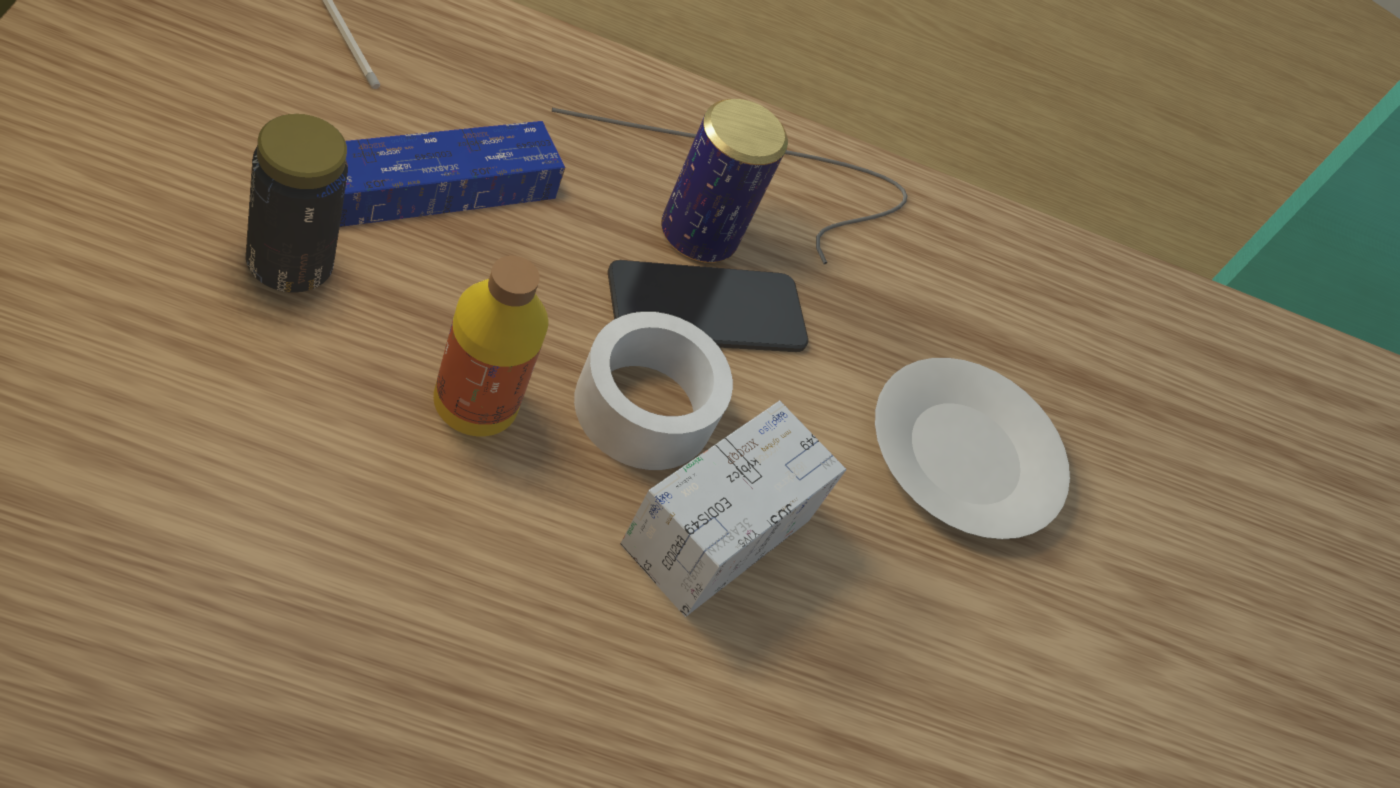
Which is farther away in this picture, the bottle at pixel <491, 349> or the phone at pixel <715, 302>?
The phone.

what's the real distance the bottle at pixel <491, 349> to the jar at pixel <295, 202>
Answer in centimeters. Round it.
16 centimeters.

Depth ordering question: the jar at pixel <295, 202> in front of point <682, 216> relative to the camera? (yes/no)
Yes.

In this photo, does point <467, 341> lie less than 200 centimeters from the point the shot was taken from? (yes/no)
Yes.

